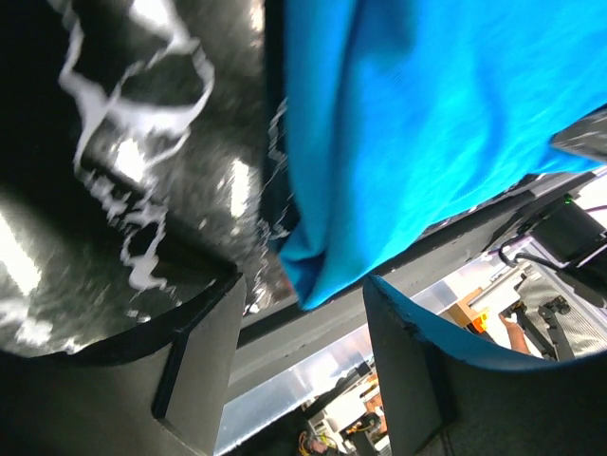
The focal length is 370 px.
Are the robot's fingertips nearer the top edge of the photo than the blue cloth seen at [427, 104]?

No.

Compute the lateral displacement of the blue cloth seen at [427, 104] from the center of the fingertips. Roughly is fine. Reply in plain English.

For the blue cloth: 32mm right.

